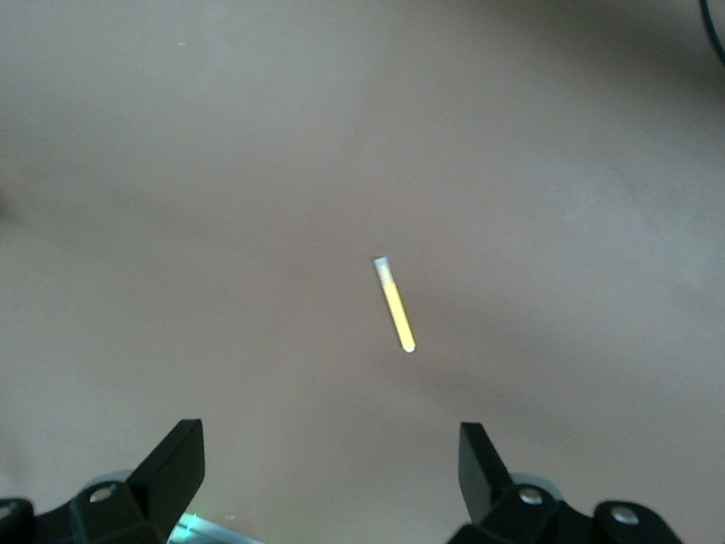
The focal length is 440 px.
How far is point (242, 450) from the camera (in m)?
0.640
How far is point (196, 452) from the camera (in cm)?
14.4
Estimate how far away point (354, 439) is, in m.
0.630
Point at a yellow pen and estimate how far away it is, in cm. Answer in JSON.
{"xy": [381, 263], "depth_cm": 56.0}
